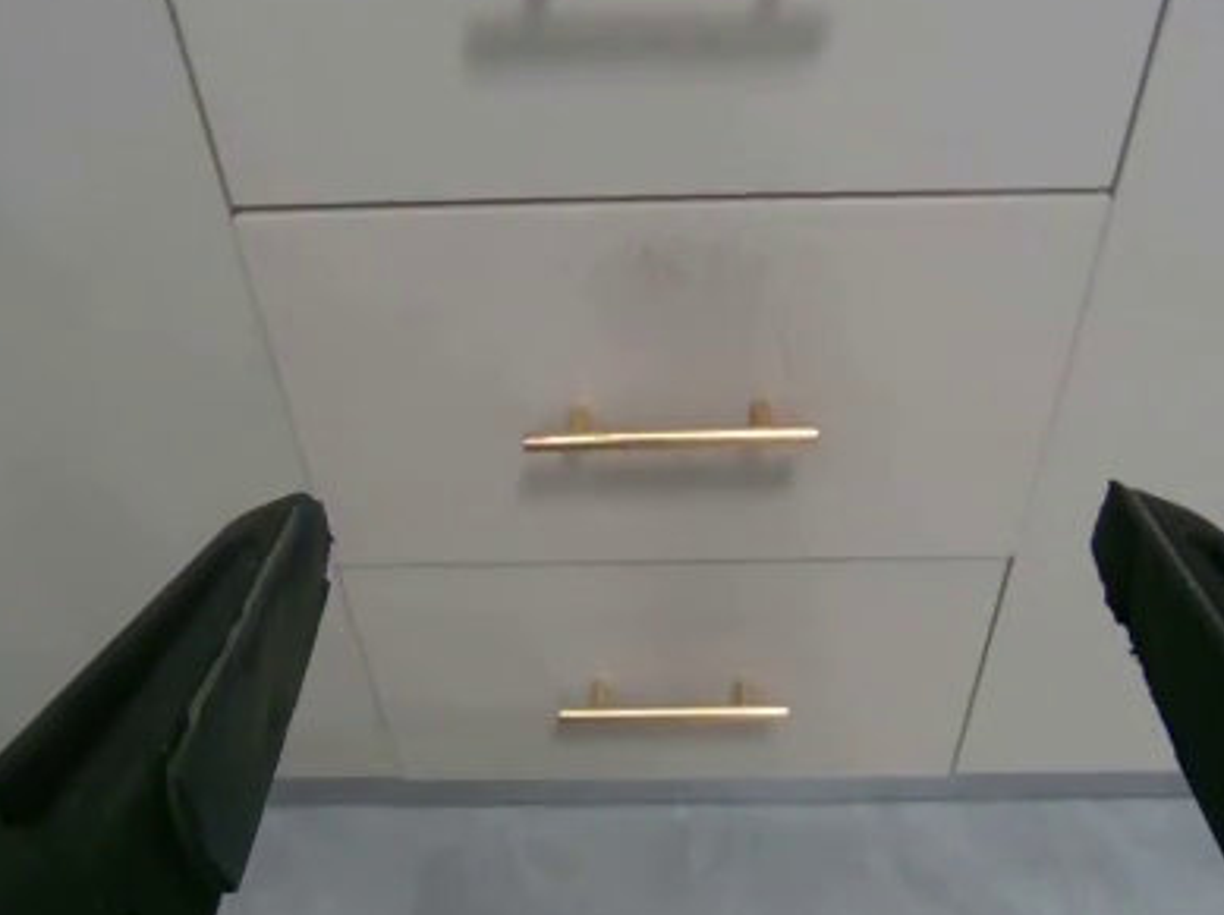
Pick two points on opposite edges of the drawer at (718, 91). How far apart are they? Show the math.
Real size: about 42.1 cm
Edge pixels: (202, 91), (1134, 91)
Apparent size = 1134 - 202 = 932 px
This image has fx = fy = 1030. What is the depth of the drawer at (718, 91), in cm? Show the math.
Distance from the camera = focal length * real size / apparent size = 1030 * 42.1 / 932 = 46.5 cm
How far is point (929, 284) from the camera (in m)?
0.534
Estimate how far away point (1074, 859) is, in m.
0.793
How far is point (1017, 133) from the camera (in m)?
0.479
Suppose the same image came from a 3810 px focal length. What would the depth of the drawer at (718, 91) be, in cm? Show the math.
Distance from the camera = focal length * real size / apparent size = 3810 * 42.1 / 932 = 172.1 cm
